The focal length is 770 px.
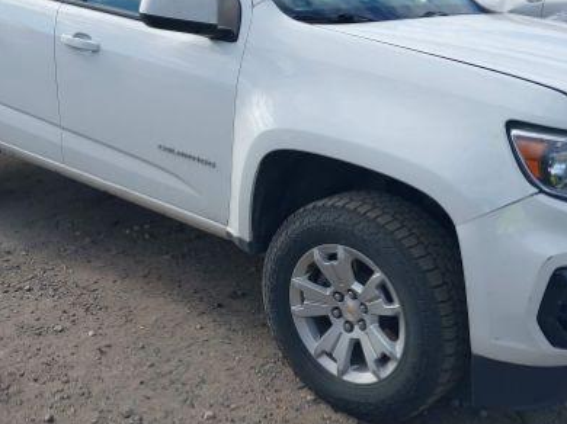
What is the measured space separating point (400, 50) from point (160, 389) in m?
1.60

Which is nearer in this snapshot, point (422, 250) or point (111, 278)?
point (422, 250)

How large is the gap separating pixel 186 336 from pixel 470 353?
1364mm

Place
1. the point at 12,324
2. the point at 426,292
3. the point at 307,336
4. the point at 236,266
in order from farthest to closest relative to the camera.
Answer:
the point at 236,266
the point at 12,324
the point at 307,336
the point at 426,292

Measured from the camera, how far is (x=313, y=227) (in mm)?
2730

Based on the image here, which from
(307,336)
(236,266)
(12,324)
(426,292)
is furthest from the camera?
(236,266)

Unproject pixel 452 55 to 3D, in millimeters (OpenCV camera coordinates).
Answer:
(557, -513, 2499)

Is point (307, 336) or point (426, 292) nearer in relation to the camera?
point (426, 292)

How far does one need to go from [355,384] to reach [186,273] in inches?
58.6

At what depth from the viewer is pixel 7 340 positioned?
11.0 feet

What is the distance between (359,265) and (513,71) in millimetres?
856

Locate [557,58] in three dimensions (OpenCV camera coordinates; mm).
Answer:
(927, -519, 2576)

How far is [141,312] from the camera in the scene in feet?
11.9

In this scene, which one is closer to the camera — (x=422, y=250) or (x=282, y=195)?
(x=422, y=250)

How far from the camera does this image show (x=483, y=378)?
2451 millimetres

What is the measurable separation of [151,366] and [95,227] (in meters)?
1.63

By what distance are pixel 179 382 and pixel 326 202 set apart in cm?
98

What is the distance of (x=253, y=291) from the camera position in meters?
3.90

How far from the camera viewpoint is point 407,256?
2480mm

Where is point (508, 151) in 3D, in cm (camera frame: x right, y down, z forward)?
(66, -18, 225)

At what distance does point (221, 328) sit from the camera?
352cm

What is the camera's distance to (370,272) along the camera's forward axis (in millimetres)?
2757

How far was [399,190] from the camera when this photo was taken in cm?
277
